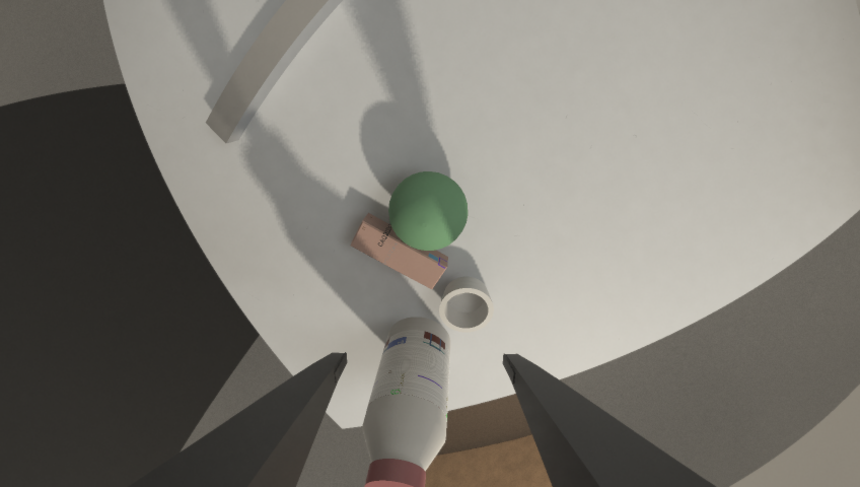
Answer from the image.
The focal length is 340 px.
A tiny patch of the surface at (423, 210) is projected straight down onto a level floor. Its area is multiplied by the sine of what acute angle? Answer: 70°
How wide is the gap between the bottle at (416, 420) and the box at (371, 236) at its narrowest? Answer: 0.03 m
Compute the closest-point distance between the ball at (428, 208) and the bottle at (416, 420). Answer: 0.07 m
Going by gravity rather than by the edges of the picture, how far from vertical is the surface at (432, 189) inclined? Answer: 39°
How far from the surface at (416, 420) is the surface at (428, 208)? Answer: 0.11 m
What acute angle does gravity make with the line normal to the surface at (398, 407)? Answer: 88°
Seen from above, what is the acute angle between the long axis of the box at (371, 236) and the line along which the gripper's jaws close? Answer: 29°
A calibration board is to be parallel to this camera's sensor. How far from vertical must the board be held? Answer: 66°
